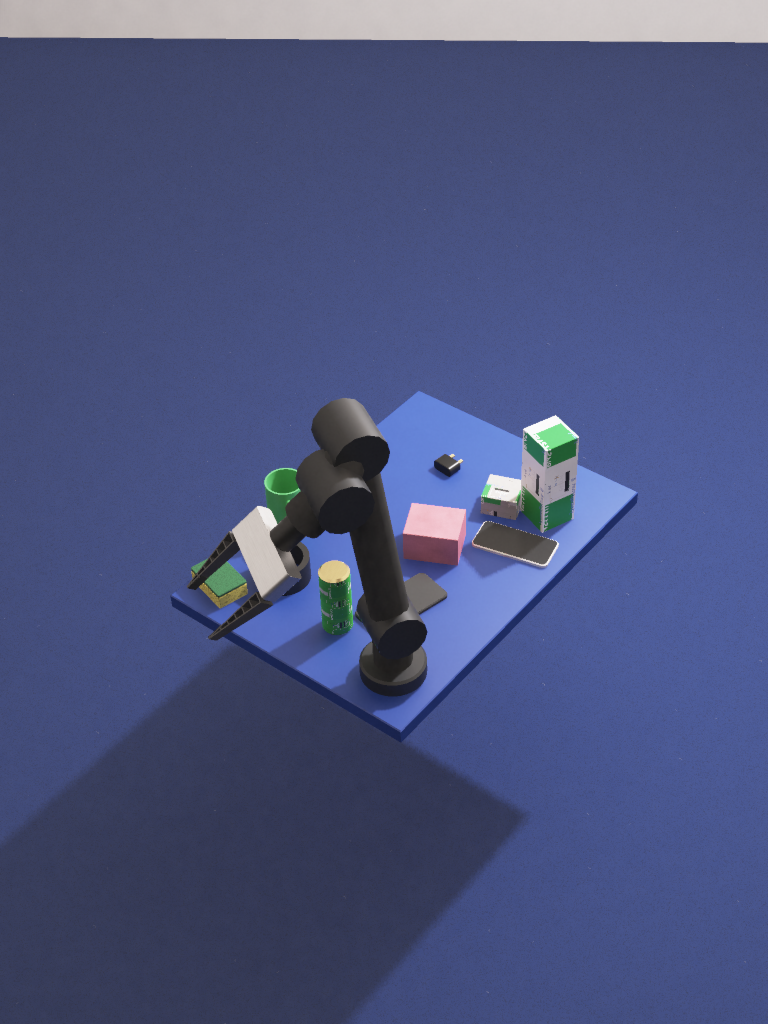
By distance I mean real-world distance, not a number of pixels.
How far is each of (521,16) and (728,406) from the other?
2107 mm

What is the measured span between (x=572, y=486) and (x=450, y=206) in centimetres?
225.0

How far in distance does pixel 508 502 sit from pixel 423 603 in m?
0.271

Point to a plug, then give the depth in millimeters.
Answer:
(447,464), 3064 millimeters

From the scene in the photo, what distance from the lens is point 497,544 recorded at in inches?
114.98

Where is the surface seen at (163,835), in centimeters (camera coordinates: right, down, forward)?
(-44.4, 65.2, 328.8)

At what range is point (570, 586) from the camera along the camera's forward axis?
377.0 centimetres

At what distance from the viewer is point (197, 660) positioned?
363.5cm

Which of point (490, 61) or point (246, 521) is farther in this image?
point (490, 61)

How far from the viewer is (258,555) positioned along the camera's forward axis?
237.6cm

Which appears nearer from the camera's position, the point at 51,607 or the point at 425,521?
the point at 425,521

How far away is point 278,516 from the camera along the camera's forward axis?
2933 mm

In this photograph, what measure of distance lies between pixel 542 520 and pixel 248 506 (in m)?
1.240

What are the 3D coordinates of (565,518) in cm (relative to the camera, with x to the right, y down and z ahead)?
(32.9, 1.2, 296.1)

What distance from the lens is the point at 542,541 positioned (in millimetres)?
2923

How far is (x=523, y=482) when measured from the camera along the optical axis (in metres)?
2.941

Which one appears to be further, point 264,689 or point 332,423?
point 264,689

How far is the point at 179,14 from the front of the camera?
5.790 m
